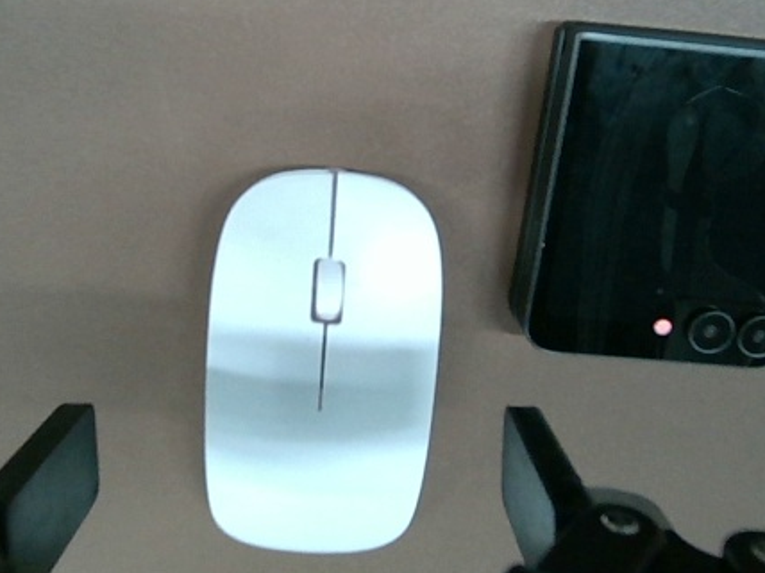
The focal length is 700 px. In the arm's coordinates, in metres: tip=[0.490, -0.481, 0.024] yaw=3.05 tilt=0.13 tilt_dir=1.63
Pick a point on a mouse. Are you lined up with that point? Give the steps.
Mouse: pixel (324, 359)
Going straight down, the gripper lands at: (301, 432)
Gap right in the picture ≈ 0.006 m
Gap up in the picture ≈ 0.020 m
Picture right, in the arm's axes = (cos(yaw), sin(yaw)) = (cos(3.05), sin(3.05)) = (-0.996, 0.091)
Picture up, in the arm's axes = (-sin(yaw), cos(yaw)) = (-0.091, -0.996)
Move = gap right * picture right + gap up * picture up = 0.006 * (-0.996, 0.091) + 0.020 * (-0.091, -0.996) = (-0.008, -0.019) m
Goal = tip + move = (0.490, -0.481) + (-0.008, -0.019) = (0.482, -0.500) m
Distance to move = sqrt((-0.008)^2 + (-0.019)^2) = 0.021 m
Lined up (within 0.02 m)? 0.021 >= 0.02, so no
